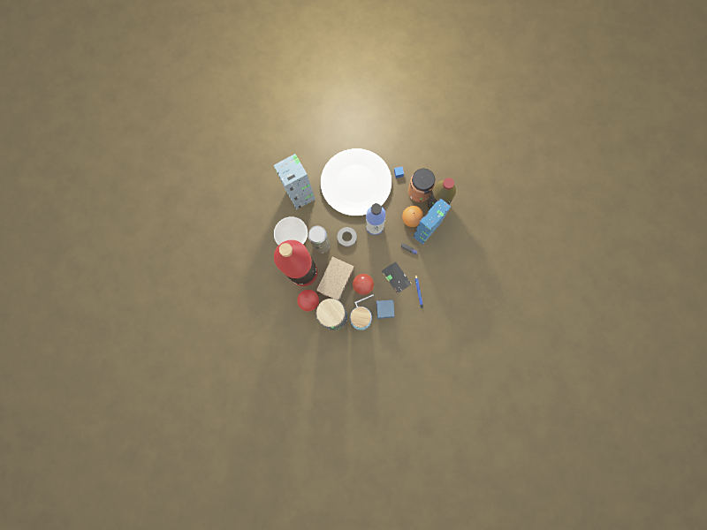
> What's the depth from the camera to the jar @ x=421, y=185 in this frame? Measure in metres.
1.25m
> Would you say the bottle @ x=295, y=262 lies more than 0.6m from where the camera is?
Yes
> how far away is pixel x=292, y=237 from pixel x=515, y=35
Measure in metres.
1.03m
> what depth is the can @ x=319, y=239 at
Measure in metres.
1.19m
